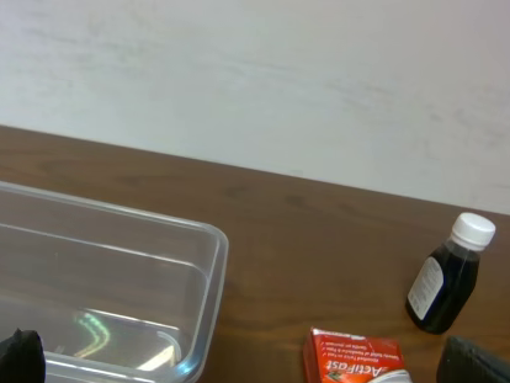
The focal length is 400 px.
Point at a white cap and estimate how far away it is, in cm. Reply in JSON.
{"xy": [474, 228], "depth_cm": 32.7}
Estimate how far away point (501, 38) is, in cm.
51.5
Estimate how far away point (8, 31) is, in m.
0.525
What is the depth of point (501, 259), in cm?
51.5
